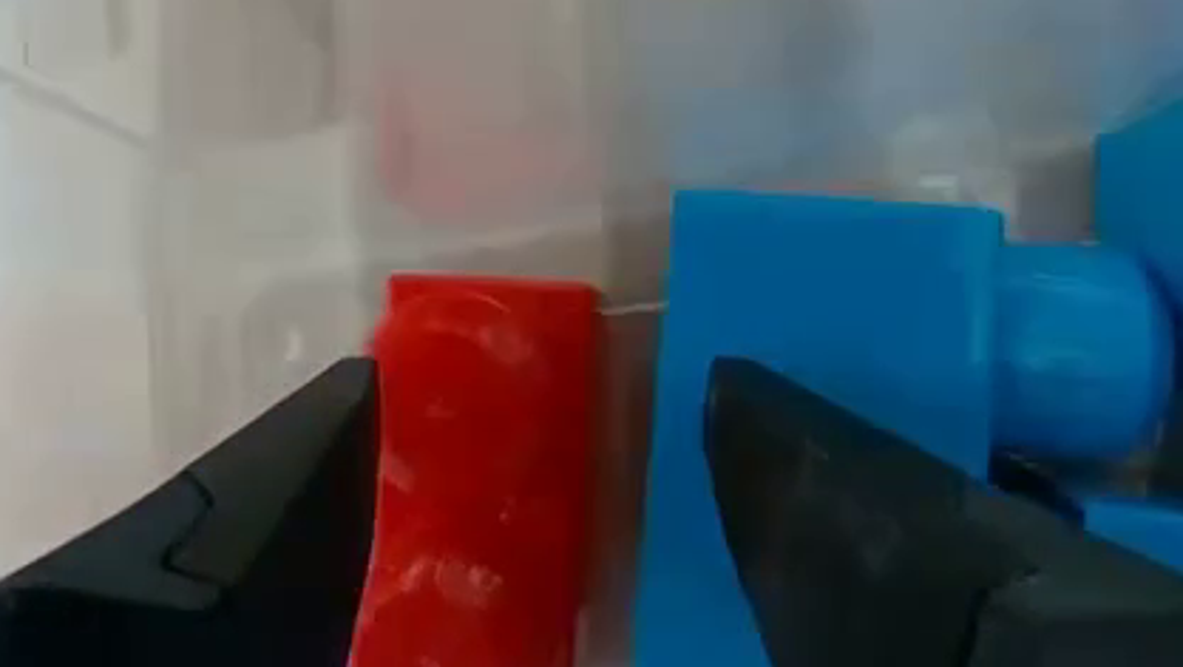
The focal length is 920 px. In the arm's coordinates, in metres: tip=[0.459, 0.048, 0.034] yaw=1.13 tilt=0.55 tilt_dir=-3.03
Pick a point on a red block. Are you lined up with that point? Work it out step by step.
Red block: pixel (472, 506)
Going straight down, the gripper lands at: (587, 395)
Offset right in the picture ~ -0.015 m
Offset up in the picture ~ -0.015 m
Picture right, in the arm's axes = (cos(yaw), sin(yaw)) = (cos(1.13), sin(1.13)) = (0.427, 0.904)
Picture up, in the arm's axes = (-sin(yaw), cos(yaw)) = (-0.904, 0.427)
Move = offset right * picture right + offset up * picture up = -0.015 * (0.427, 0.904) + (-0.015) * (-0.904, 0.427) = (0.007, -0.020) m
New position = tip + move = (0.459, 0.048) + (0.007, -0.020) = (0.466, 0.028) m
Distance to move = sqrt(0.007**2 + (-0.020)**2) = 0.021 m
Lined up (within 0.02 m)? 0.021 >= 0.02, so no
